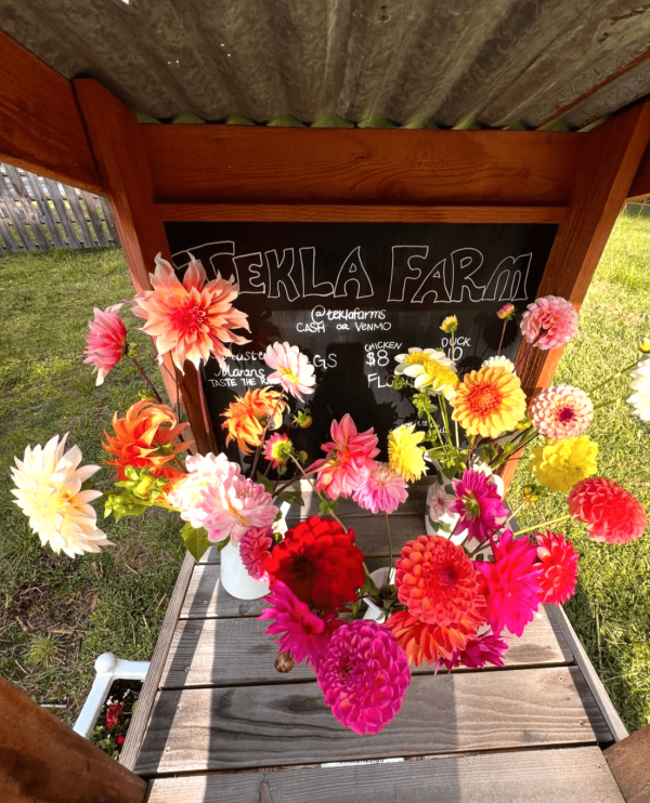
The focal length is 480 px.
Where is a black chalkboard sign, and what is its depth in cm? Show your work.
Pixel: (360, 304)
Edge pixels: (181, 272), (538, 285)
Apparent span = sqrt((538 - 181)**2 + (285 - 272)**2) = 357 px
Real span ~ 63.4 cm
Depth = focal length * real span / apparent span = 480 * 63.4 / 357 = 85.2 cm
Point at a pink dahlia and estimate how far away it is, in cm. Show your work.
Pixel: (191, 314)
Edge pixels: (151, 279), (248, 342)
Apparent span = sqrt((248 - 151)**2 + (342 - 279)**2) = 116 px
Real span ~ 14.2 cm
Depth = focal length * real span / apparent span = 480 * 14.2 / 116 = 58.8 cm
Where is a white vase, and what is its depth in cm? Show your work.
Pixel: (239, 571)
Edge pixels: (230, 594), (284, 502)
Apparent span = sqrt((284 - 230)**2 + (594 - 502)**2) = 107 px
Real span ~ 17.4 cm
Depth = focal length * real span / apparent span = 480 * 17.4 / 107 = 78.1 cm
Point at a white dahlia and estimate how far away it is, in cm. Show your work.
Pixel: (59, 498)
Edge pixels: (35, 446), (82, 553)
Apparent span = sqrt((82 - 35)**2 + (553 - 446)**2) = 117 px
Real span ~ 12.8 cm
Depth = focal length * real span / apparent span = 480 * 12.8 / 117 = 52.5 cm
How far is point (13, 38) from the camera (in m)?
0.488
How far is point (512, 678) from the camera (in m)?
0.709
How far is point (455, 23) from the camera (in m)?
0.469
